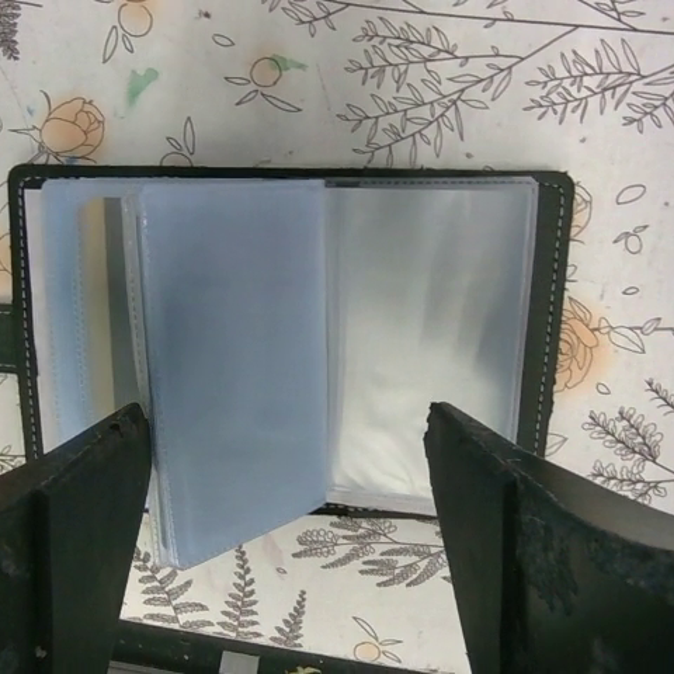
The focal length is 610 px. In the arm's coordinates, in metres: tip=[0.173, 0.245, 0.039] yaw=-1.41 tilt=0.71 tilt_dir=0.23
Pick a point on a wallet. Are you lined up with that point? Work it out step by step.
Wallet: pixel (280, 302)
Spot straight below the gripper: (292, 403)
Offset right in the picture ≈ -0.004 m
Offset up in the picture ≈ 0.027 m
Picture right, in the arm's axes = (cos(yaw), sin(yaw)) = (cos(-1.41), sin(-1.41)) = (0.160, -0.987)
Picture up, in the arm's axes = (-sin(yaw), cos(yaw)) = (0.987, 0.160)
Move = offset right * picture right + offset up * picture up = -0.004 * (0.160, -0.987) + 0.027 * (0.987, 0.160) = (0.026, 0.008) m
New position = tip + move = (0.173, 0.245) + (0.026, 0.008) = (0.199, 0.253) m
Length of the move = sqrt(0.026^2 + 0.008^2) = 0.027 m
Lined up (within 0.02 m)? 0.027 >= 0.02, so no
